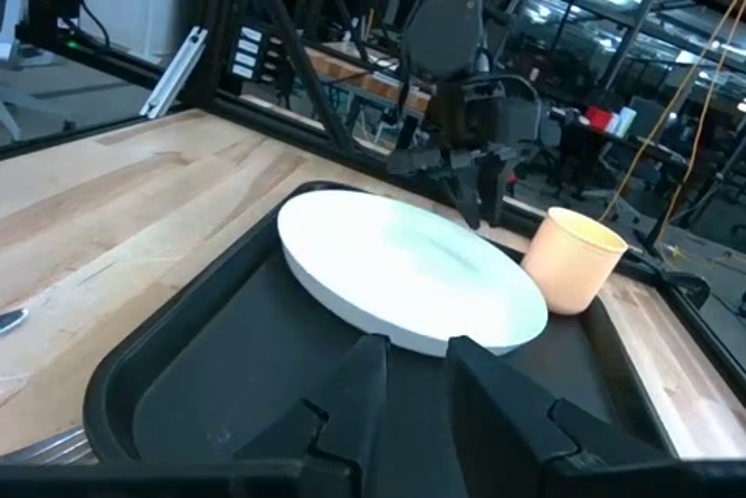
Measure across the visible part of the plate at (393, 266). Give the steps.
True span ≈ 23.9 cm
Edges: (278, 218), (537, 334)
Span in the image = √((537 − 278)² + (334 − 218)²) = 284 px
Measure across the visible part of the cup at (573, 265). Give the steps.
True span ≈ 8.2 cm
Edges: (533, 238), (602, 284)
Span in the image = √((602 − 533)² + (284 − 238)²) = 83 px
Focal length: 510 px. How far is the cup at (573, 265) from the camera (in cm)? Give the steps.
Distance = focal length × true span ÷ span in the image = 510 × 8.2 ÷ 83 = 50.4 cm
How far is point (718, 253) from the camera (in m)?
3.541
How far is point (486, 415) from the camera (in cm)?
7.9
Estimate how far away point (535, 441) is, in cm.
6.4
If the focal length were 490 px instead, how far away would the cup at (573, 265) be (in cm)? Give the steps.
Distance = focal length × true span ÷ span in the image = 490 × 8.2 ÷ 83 = 48.4 cm
